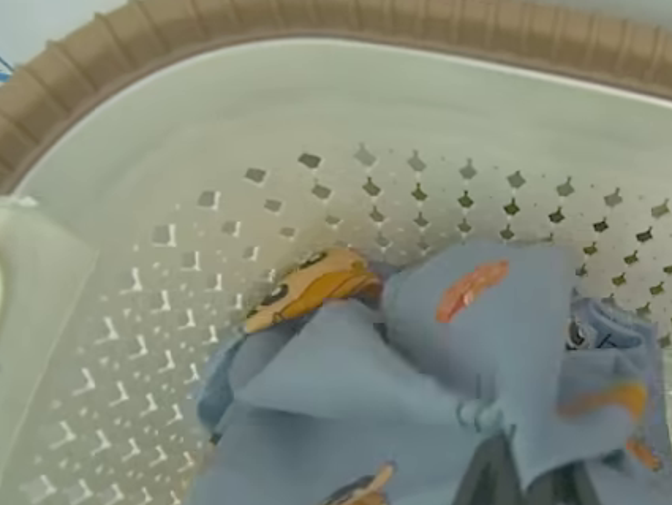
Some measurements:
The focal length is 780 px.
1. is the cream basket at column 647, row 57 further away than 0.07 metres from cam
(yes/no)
Yes
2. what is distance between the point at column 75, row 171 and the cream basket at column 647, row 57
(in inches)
Approximately 4.4 inches
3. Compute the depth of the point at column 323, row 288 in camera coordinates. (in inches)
Approximately 9.2 inches
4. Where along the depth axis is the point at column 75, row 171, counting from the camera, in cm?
Approximately 16.2 centimetres
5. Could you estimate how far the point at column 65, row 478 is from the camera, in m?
Approximately 0.195 metres
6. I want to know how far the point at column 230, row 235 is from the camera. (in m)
Approximately 0.214 metres
